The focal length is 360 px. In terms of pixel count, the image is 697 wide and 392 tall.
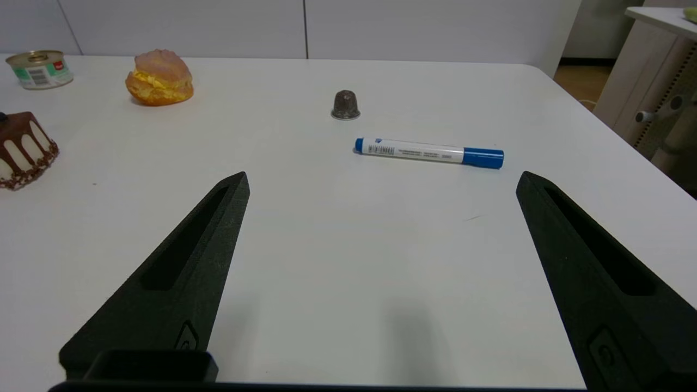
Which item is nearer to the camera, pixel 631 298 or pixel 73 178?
pixel 631 298

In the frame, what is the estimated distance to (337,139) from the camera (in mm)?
417

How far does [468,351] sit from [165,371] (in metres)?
0.193

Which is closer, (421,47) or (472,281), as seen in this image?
(472,281)

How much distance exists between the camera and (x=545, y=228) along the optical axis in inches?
4.39

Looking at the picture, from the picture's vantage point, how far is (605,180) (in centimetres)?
35.9

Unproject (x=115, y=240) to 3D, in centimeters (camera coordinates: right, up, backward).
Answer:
(-19.1, -3.2, -28.6)

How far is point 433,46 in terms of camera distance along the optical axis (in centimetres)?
63.5

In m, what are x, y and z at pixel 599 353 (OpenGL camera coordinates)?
(0.059, -0.036, -0.083)

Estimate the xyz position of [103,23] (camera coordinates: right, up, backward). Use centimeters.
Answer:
(-44.5, 31.8, -63.1)

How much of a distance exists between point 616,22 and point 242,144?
9.779 feet

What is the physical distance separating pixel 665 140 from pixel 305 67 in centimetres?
122.1

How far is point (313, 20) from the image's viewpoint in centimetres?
61.5

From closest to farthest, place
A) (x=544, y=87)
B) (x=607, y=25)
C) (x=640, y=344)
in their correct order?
1. (x=640, y=344)
2. (x=544, y=87)
3. (x=607, y=25)

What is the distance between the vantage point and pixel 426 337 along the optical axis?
0.726 ft

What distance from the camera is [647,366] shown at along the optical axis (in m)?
0.069

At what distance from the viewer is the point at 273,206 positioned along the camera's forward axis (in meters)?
0.320

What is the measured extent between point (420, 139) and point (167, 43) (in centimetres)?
52.4

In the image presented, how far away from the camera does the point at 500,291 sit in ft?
0.816

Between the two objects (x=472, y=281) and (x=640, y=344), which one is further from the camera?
(x=472, y=281)

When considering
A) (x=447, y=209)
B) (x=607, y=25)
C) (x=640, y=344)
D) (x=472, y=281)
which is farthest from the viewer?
(x=607, y=25)

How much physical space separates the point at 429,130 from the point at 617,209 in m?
0.210

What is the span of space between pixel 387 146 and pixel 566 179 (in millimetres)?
185
